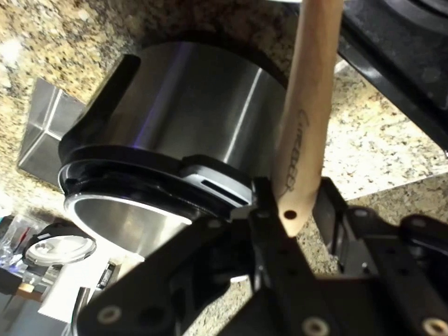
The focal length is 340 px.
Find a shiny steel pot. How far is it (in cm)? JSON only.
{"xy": [171, 136], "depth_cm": 28.5}
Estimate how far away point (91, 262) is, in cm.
135.2
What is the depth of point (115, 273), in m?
1.507
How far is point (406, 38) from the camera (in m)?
0.266
